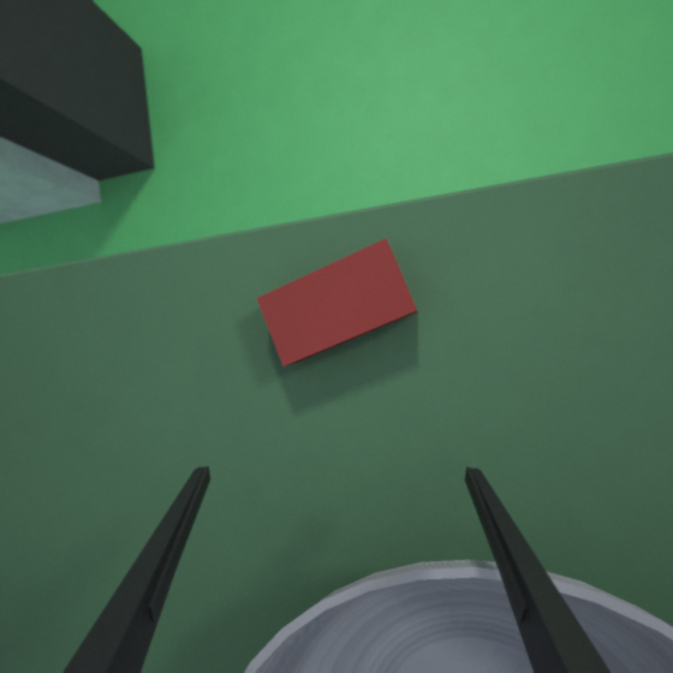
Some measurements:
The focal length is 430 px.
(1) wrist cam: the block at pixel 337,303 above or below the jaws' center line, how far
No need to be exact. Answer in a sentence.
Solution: Move 3 centimetres up.
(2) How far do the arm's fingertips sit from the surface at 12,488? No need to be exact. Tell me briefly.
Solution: 21 centimetres.
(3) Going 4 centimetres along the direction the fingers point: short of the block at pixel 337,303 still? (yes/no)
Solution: Yes.
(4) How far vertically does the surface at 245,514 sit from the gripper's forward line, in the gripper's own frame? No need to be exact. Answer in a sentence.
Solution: Jog 7 centimetres down.
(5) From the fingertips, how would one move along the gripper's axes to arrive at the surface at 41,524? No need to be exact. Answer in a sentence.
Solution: That's 15 centimetres to the left, 9 centimetres down and 7 centimetres forward.
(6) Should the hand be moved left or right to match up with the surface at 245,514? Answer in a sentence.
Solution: I'm going with left.
